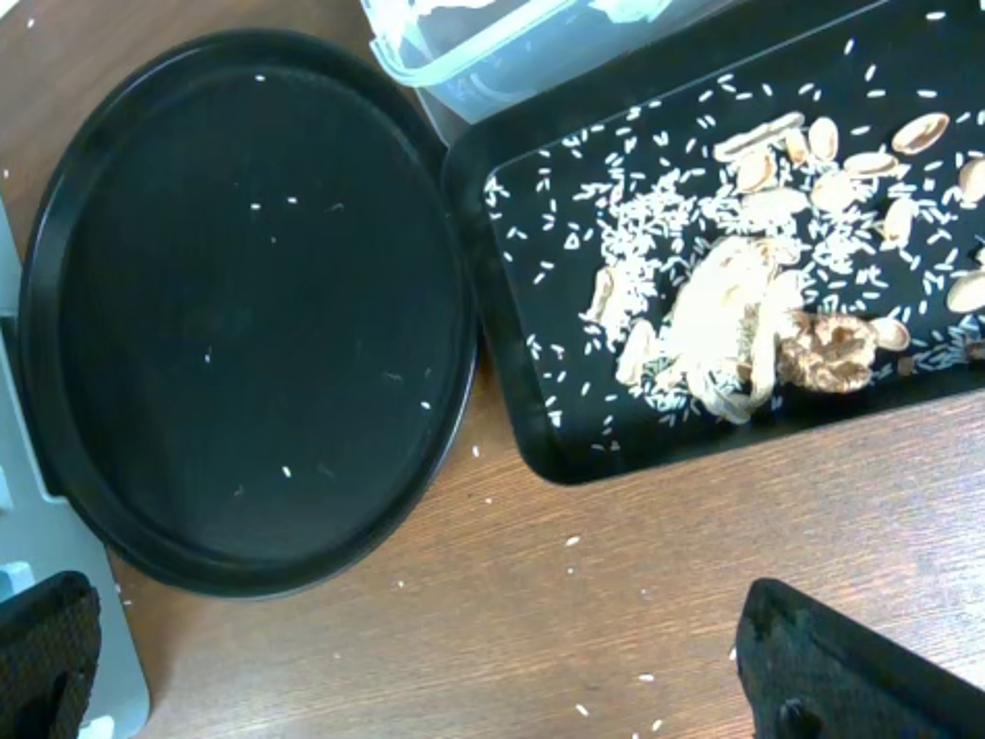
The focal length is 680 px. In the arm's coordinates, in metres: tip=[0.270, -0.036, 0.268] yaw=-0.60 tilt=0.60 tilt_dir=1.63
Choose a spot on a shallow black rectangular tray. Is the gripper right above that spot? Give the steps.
Shallow black rectangular tray: pixel (604, 424)
Going straight down, the gripper lands at: (625, 450)
Gap right in the image ≈ -0.010 m
Gap up in the image ≈ 0.013 m
Image right, in the arm's axes = (cos(yaw), sin(yaw)) = (cos(-0.60), sin(-0.60)) = (0.825, -0.565)
Image up, in the arm's axes = (-sin(yaw), cos(yaw)) = (0.565, 0.825)
Move = gap right × image right + gap up × image up = -0.010 × (0.825, -0.565) + 0.013 × (0.565, 0.825) = (-0.001, 0.016) m
Target = tip + move = (0.270, -0.036) + (-0.001, 0.016) = (0.269, -0.020) m
Distance to move = √((-0.001)² + 0.016²) = 0.016 m
Lined up (within 0.02 m)? 0.016 < 0.02, so yes
